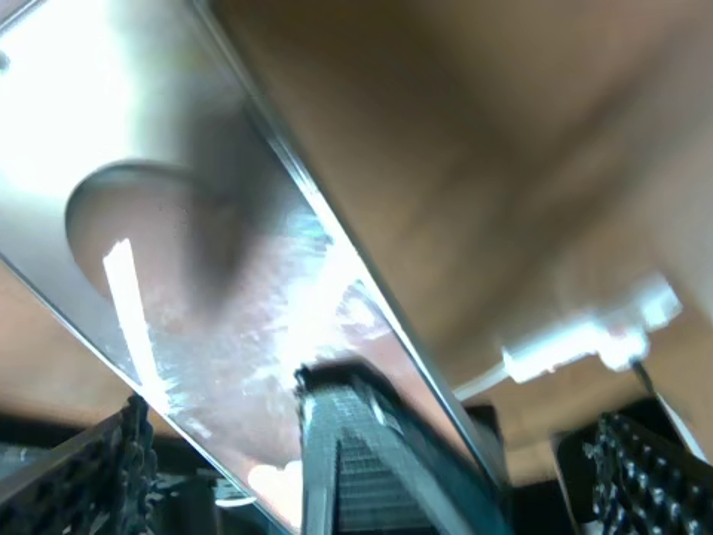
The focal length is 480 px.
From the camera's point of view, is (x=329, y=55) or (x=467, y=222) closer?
(x=329, y=55)

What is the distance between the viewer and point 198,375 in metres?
0.136

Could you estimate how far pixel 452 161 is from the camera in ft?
0.841

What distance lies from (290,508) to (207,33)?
0.144 m

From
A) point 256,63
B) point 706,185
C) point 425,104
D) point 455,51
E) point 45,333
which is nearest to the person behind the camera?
point 256,63

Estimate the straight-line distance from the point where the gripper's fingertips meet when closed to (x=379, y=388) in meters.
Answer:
0.033

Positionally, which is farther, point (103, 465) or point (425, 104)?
point (425, 104)

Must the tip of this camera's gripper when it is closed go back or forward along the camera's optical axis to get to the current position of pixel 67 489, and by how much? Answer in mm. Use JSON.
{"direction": "back", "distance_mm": 24}

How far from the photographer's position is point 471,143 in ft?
0.819

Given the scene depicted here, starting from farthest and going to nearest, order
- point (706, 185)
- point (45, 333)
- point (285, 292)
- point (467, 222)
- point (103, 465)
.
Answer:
point (706, 185)
point (467, 222)
point (45, 333)
point (285, 292)
point (103, 465)

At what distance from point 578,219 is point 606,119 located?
110 mm

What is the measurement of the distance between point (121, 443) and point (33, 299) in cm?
20.1

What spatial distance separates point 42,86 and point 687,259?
64.1cm

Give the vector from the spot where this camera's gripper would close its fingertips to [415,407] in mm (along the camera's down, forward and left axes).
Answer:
(4, 34, -11)

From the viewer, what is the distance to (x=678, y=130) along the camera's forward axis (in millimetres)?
305

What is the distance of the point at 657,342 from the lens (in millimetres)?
894

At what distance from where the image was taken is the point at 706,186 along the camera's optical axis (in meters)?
0.393

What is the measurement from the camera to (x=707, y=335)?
34.53 inches

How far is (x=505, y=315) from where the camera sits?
492 mm

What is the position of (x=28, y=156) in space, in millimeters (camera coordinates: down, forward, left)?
(-23, 103, 67)

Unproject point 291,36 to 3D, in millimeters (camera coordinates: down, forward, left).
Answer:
(-81, 171, 22)

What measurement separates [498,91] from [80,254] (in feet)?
0.618

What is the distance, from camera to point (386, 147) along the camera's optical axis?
0.765 ft

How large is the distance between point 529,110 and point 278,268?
185 mm

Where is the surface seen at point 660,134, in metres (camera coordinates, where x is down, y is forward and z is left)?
(-0.087, 0.301, -0.198)

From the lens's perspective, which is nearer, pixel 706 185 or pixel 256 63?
pixel 256 63

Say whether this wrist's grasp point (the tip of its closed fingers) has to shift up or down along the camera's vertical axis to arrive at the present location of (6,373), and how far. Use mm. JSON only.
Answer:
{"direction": "down", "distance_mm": 28}
